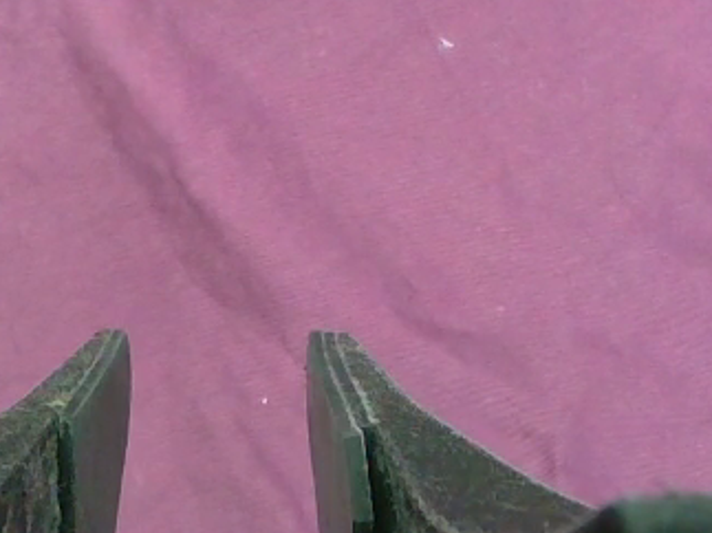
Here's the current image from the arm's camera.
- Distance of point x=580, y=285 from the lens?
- Point x=580, y=285 appears at a camera distance of 11.7 in.
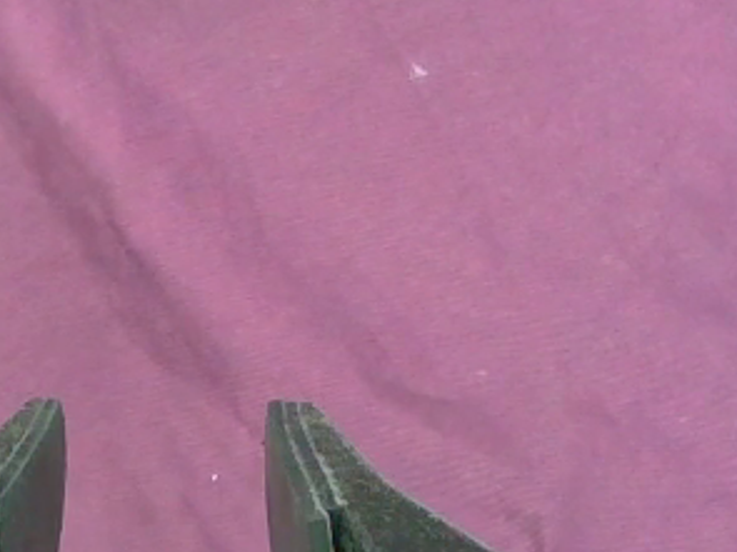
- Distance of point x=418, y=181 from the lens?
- Point x=418, y=181 appears at a camera distance of 11.5 in.
